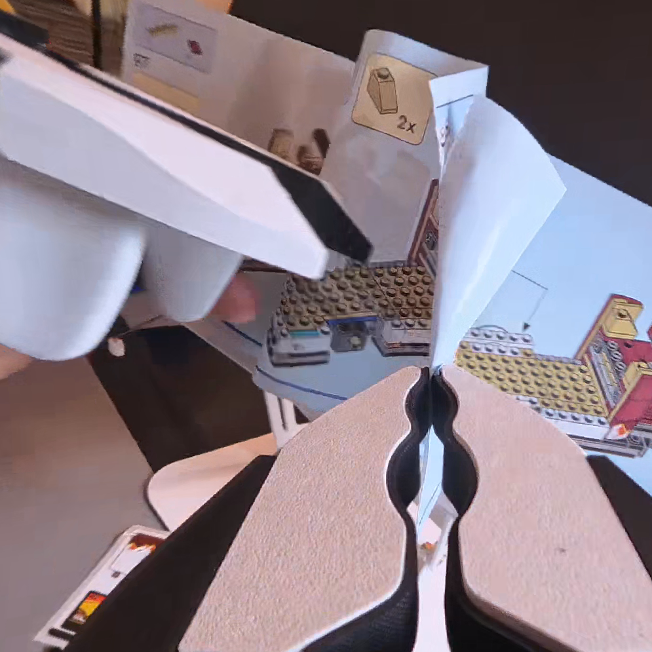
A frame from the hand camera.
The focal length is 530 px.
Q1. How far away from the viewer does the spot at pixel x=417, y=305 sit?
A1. around 18.9 centimeters

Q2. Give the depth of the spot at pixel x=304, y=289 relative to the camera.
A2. around 21.1 centimeters

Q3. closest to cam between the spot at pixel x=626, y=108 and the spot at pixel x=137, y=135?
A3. the spot at pixel x=137, y=135

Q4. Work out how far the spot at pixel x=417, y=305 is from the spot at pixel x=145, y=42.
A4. around 22.1 centimeters

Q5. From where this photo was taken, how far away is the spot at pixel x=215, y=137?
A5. around 15.3 centimeters

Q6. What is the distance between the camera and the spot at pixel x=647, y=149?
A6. around 17.2 centimeters

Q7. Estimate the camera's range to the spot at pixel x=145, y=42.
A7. around 32.0 centimeters

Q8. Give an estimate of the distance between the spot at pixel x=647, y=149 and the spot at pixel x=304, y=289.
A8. around 13.2 centimeters

